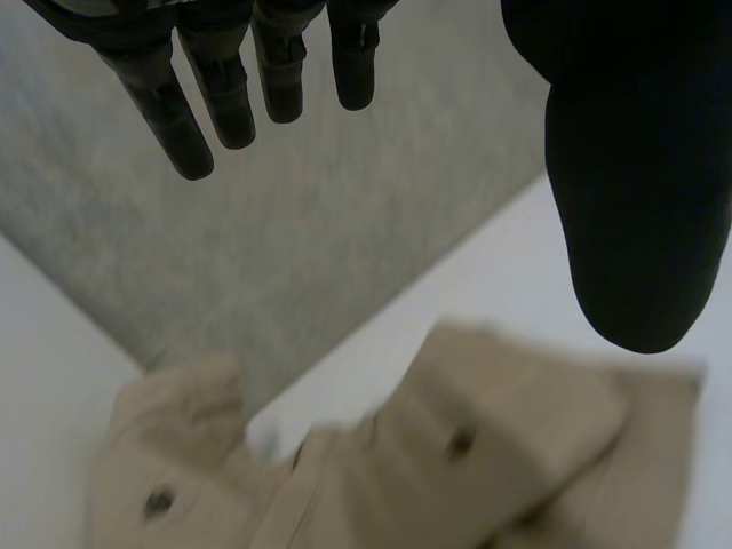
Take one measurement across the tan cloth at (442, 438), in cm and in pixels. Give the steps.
True span ≈ 34.1 cm
Edges: (109, 438), (687, 438)
Span in the image = 687 - 109 = 578 px
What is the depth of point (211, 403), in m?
0.359
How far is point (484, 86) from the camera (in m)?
0.568
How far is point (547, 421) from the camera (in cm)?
22.4
